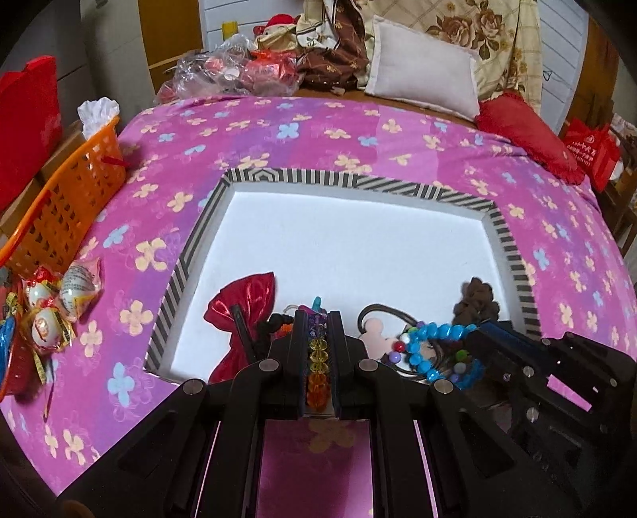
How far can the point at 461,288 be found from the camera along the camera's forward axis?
213 millimetres

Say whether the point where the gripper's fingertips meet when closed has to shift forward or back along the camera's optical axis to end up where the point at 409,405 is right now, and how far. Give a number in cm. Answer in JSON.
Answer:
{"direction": "back", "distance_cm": 7.2}

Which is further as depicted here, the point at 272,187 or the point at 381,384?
the point at 272,187

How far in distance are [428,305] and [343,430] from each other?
13.0cm

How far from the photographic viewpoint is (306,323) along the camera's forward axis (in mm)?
108

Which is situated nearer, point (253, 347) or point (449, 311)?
point (253, 347)

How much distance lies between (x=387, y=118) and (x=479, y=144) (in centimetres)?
20.9

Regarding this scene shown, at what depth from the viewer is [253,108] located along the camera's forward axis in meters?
0.465

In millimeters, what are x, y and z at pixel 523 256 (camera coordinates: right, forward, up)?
(280, 242, 6)

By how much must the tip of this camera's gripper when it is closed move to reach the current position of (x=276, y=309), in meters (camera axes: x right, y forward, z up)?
(-0.032, 0.071, -0.006)

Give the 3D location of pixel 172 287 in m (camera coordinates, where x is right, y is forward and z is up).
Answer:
(-0.116, 0.176, -0.022)

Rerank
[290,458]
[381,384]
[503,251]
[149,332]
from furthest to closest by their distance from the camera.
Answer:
[503,251] > [149,332] > [290,458] > [381,384]

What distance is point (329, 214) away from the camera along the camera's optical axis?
26.1 centimetres

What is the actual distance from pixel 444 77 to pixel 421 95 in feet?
0.417

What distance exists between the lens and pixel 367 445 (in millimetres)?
141

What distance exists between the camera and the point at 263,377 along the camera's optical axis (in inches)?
2.88

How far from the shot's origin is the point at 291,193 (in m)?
0.275

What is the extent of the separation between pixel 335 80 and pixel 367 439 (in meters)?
0.807

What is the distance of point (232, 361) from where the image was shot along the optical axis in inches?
6.50

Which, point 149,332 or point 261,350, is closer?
point 261,350

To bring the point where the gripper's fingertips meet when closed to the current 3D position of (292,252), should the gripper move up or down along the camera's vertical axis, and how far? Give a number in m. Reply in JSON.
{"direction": "up", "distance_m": 0.043}

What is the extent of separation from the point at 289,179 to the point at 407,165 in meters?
0.172

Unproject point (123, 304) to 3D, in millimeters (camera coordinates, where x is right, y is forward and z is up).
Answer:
(-202, 198, -46)

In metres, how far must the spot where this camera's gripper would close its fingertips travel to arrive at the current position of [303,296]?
0.079

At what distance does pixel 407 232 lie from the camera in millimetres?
250

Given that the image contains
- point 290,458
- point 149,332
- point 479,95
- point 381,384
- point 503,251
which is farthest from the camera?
point 479,95

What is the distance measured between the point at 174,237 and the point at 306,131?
0.925 ft
